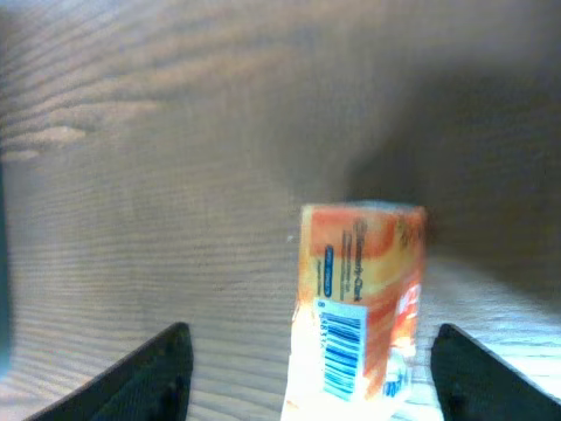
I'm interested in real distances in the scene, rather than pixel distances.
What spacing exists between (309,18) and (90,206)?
184mm

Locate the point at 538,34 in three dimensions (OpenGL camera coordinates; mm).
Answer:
(85, 58, -118)

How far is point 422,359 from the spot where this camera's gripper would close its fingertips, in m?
0.071

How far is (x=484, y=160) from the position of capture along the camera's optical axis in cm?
12.8

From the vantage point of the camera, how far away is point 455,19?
0.435 ft

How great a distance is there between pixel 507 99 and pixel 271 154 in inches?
3.89

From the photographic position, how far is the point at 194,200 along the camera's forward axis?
20.7 cm

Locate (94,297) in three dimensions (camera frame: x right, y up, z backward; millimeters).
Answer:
(-123, -58, -259)

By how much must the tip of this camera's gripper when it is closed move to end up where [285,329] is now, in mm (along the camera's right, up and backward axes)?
(-4, -21, -81)

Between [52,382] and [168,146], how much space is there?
208 millimetres

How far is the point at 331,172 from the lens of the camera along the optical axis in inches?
6.36

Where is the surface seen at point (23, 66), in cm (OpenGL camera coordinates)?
(-19.5, 11.0, -30.3)

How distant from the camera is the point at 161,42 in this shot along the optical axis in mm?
218

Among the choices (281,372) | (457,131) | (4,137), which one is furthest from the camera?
(4,137)

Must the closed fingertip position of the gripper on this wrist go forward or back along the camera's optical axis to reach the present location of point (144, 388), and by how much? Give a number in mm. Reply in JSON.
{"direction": "back", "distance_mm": 19}

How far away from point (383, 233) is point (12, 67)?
34.2 cm

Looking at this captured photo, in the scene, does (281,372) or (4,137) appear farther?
(4,137)

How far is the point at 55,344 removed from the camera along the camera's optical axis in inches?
11.27

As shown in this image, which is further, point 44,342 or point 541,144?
point 44,342

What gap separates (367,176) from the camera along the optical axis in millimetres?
152

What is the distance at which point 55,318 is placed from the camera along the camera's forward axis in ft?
0.936

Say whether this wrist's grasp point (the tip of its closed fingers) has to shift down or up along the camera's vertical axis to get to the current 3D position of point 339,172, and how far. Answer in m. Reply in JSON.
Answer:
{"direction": "up", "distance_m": 0.050}

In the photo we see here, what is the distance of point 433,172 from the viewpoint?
138mm

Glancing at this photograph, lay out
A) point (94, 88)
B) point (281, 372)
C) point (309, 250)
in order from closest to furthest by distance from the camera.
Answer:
1. point (309, 250)
2. point (281, 372)
3. point (94, 88)

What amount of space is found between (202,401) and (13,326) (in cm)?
20.8

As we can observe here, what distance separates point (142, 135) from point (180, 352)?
6.45 inches
